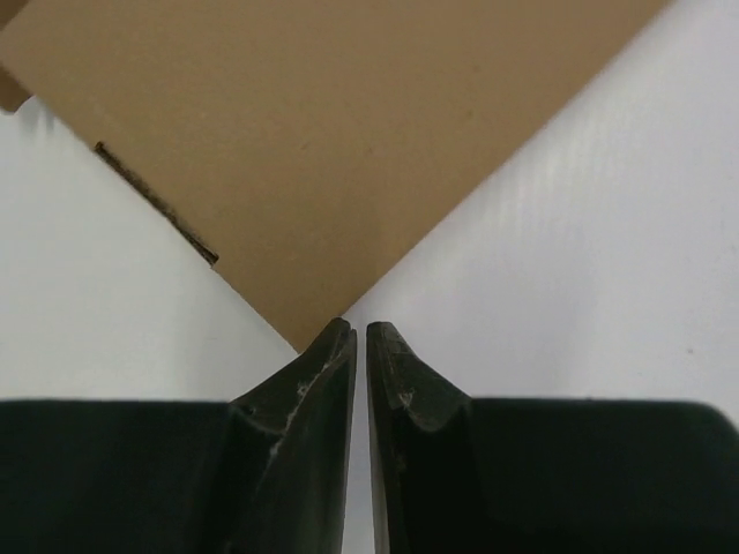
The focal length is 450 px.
Identify whichever of pixel (278, 184) and pixel (201, 341) lies farther from the camera.

Pixel (201, 341)

please estimate depth for pixel (30, 366)
Give it in centimetres.

18.2 centimetres

What's the distance from my viewpoint to pixel (169, 392) in centimetres?

18.7 centimetres

What is the distance between the camera and pixel (537, 319) in centimetres?

18.9 centimetres

